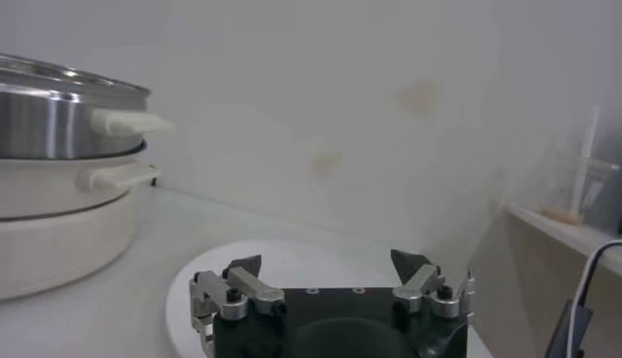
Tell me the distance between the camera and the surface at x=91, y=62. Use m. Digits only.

0.66

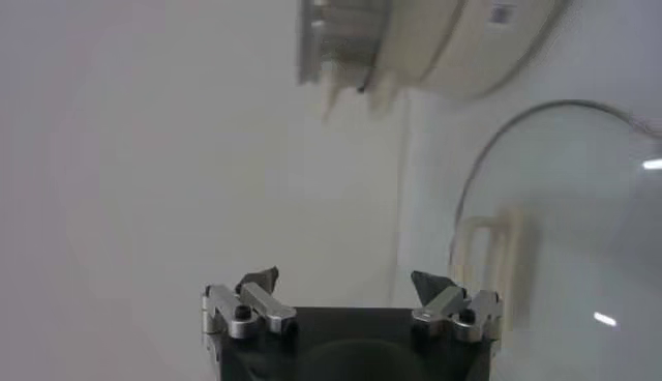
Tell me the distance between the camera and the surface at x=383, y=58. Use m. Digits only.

0.31

